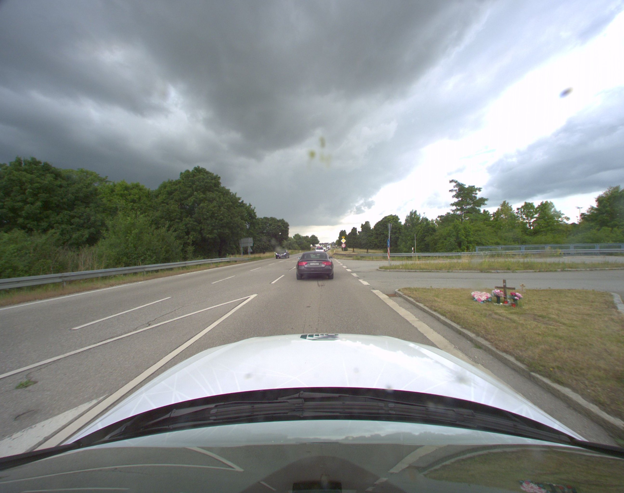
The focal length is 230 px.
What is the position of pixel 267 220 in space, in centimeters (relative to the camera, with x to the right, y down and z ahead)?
(-1312, -646, 6266)

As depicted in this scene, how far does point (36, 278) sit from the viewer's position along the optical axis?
799 centimetres

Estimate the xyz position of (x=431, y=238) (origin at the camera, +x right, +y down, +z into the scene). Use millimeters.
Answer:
(15719, -879, 31939)

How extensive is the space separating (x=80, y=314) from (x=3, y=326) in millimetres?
1129

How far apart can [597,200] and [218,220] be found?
50827mm

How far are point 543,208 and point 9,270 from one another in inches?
2227

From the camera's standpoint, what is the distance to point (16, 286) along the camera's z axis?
7447 millimetres

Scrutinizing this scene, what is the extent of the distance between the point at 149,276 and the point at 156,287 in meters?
4.10

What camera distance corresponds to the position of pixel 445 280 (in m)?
10.3

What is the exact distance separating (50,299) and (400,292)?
11289 millimetres

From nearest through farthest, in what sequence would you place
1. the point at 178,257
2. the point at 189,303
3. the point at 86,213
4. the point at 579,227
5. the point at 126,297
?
1. the point at 189,303
2. the point at 126,297
3. the point at 178,257
4. the point at 86,213
5. the point at 579,227

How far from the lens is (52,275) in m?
8.46

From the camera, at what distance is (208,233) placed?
26.4 meters

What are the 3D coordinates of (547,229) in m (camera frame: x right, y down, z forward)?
(35.34, -2.39, 35.78)

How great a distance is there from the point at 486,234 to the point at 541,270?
1459 cm

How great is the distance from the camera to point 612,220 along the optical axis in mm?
31501

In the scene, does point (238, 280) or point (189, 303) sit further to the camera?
point (238, 280)

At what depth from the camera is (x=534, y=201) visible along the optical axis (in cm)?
3879

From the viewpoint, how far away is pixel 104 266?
12.6m

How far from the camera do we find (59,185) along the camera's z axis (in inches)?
796

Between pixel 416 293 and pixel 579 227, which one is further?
pixel 579 227

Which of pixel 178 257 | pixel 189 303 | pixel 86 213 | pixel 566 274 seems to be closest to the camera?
pixel 189 303

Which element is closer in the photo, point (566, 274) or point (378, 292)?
point (378, 292)
